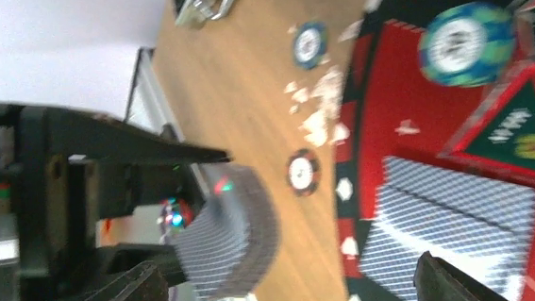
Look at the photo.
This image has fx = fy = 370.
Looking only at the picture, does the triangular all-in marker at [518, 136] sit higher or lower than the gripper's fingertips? higher
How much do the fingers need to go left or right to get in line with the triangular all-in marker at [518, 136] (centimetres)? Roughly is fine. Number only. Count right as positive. 11
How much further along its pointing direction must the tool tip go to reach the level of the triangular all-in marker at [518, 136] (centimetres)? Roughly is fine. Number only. 9
